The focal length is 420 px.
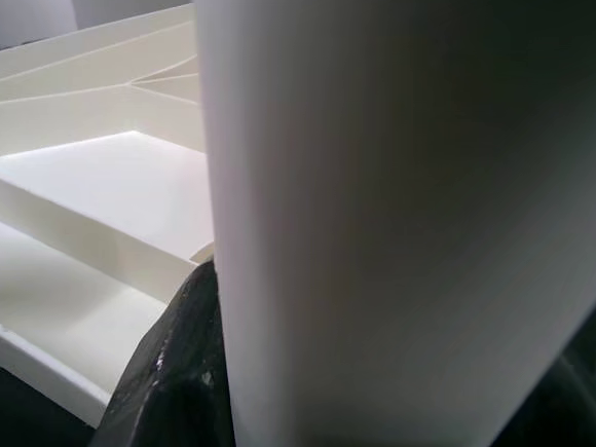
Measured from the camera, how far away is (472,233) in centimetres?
4.7

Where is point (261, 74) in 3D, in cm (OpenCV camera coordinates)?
(-0.4, -1.5, 4.2)

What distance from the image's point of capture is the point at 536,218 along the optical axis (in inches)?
1.83

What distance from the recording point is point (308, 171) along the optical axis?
0.047m

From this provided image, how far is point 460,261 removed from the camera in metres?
0.050

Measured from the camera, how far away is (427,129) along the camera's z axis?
1.63 inches

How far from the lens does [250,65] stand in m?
0.042

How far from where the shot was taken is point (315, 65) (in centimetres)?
4.1

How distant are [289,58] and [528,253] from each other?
0.036 metres

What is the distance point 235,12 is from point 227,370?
0.047 metres

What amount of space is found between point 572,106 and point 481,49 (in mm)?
11

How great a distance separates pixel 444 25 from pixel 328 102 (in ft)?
0.042

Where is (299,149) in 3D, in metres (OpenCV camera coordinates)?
(0.000, -0.008, 0.046)

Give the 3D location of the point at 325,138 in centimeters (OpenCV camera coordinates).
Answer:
(0.3, -0.9, 4.4)

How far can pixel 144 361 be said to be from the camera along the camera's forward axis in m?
0.063

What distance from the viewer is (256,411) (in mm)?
61
